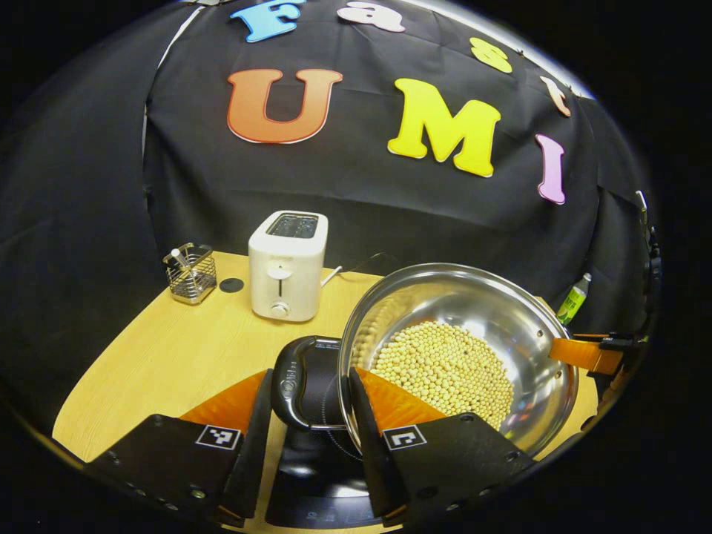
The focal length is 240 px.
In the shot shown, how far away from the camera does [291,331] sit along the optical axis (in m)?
0.36

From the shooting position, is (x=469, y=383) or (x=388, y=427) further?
(x=469, y=383)

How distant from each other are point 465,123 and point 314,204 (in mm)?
538

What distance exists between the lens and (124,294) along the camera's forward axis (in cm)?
42.7

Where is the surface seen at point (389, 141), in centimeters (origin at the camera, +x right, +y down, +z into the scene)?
(10.3, -37.6, 54.7)

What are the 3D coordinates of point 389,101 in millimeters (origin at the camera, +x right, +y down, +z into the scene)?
(113, -503, 491)

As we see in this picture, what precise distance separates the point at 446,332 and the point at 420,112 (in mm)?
632

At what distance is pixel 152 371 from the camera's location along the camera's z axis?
20.3 centimetres

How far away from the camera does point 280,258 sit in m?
0.32

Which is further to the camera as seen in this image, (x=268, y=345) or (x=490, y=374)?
(x=268, y=345)

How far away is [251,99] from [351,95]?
26.2 cm

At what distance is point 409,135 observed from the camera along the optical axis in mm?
544

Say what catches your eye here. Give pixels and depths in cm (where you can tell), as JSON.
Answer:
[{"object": "pot", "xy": [462, 349], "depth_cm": 22.6}, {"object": "dark induction cooktop", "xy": [314, 475]}]

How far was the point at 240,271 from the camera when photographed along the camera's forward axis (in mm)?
491

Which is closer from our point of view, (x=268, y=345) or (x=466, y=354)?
(x=466, y=354)

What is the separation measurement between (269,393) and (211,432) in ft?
0.17

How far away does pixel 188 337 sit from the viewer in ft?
0.93

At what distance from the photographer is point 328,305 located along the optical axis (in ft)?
1.48
